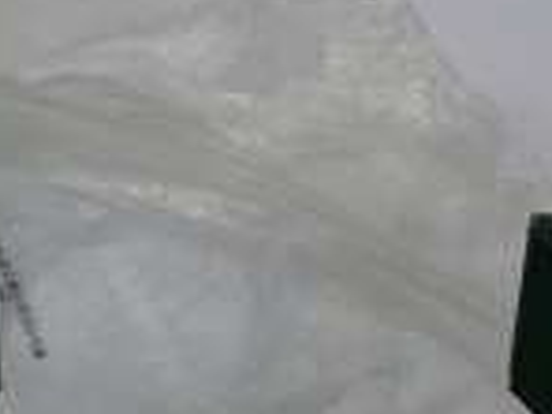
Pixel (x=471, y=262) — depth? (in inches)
Roughly 8.3 inches from the viewpoint.
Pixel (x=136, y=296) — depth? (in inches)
Roughly 7.8 inches from the viewpoint.
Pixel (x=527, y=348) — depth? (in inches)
Roughly 4.0 inches from the viewpoint.
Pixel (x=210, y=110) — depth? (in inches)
Roughly 9.1 inches from the viewpoint.
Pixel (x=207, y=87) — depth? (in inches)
Roughly 9.2 inches from the viewpoint.
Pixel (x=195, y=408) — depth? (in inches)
Roughly 7.3 inches from the viewpoint.
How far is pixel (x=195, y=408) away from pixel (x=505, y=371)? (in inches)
Approximately 2.9 inches.
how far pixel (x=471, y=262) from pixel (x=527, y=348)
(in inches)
About 4.3 inches, straight-line.
